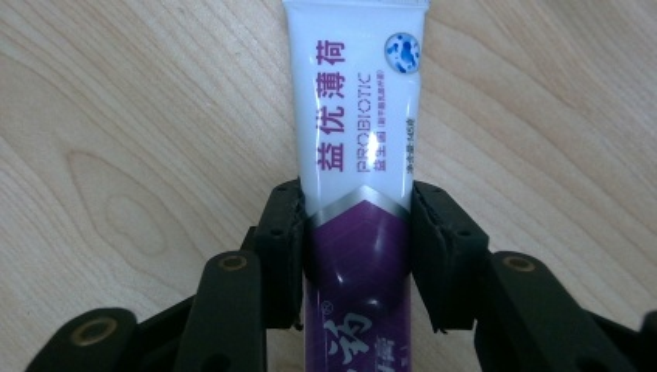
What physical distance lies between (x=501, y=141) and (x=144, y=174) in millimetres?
120

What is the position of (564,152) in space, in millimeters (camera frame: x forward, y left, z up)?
(115, -81, 11)

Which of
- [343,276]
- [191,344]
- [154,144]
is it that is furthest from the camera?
[154,144]

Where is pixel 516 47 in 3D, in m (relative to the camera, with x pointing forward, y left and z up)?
(0.115, -0.065, 0.047)

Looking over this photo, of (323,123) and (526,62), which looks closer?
(323,123)

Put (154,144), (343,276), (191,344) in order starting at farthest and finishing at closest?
(154,144)
(343,276)
(191,344)

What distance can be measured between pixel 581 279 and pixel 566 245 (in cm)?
1.3

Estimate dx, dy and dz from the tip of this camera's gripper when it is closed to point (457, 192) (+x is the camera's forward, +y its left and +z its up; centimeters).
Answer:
(0.1, -3.5, 0.4)

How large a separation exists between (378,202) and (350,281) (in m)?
0.020

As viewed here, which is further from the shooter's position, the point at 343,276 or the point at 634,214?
the point at 634,214

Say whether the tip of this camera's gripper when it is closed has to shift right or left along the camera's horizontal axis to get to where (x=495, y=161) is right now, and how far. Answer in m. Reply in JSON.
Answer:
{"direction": "right", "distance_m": 0.048}

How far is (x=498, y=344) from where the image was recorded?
63 millimetres

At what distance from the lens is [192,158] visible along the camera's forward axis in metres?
0.111

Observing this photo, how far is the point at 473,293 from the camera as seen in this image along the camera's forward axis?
0.230 ft

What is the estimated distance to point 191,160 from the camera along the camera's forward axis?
0.111m

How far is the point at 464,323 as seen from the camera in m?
0.072

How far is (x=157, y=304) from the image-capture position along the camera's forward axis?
0.360ft

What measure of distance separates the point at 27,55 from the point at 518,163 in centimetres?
16.8

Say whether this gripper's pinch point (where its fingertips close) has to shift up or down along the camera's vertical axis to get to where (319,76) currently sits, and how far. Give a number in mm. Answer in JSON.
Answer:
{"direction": "up", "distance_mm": 33}

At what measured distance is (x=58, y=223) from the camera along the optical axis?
0.359 feet

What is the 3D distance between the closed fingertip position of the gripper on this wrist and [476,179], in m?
0.042

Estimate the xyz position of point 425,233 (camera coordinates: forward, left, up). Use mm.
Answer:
(78, -22, -11)

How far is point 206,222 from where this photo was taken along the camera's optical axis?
0.111 meters

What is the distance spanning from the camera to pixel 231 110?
11.1cm

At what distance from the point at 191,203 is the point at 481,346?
91mm

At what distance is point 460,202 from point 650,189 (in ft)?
0.216
